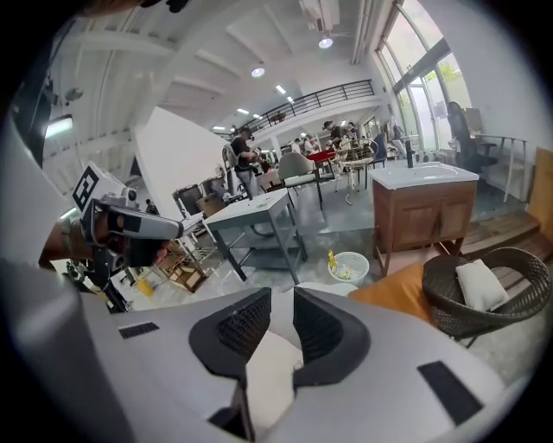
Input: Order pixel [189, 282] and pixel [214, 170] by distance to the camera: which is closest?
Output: Pixel [189, 282].
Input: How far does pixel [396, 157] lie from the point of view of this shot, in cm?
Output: 335 cm.
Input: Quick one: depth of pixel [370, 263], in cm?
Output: 108 cm.
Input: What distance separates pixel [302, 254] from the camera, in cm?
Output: 139 cm.
